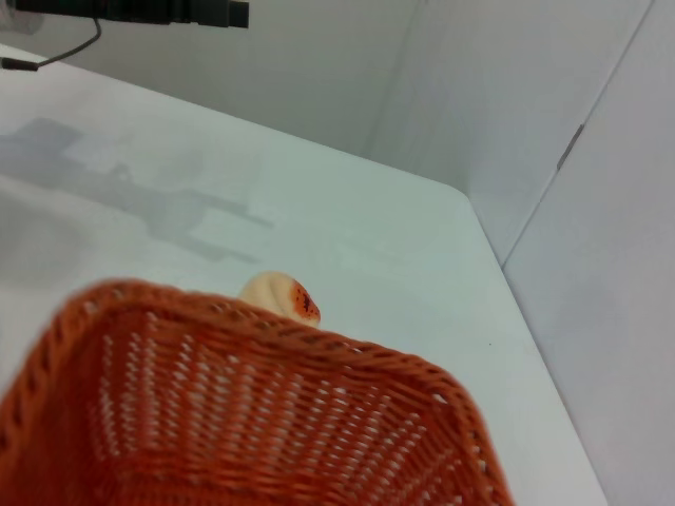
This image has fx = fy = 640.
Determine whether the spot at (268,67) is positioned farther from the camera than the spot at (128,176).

yes

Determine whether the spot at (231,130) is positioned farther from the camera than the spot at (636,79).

yes

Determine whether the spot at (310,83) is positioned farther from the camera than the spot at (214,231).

yes

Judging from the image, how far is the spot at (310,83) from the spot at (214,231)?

44.6 cm

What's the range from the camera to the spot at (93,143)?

60.5 cm

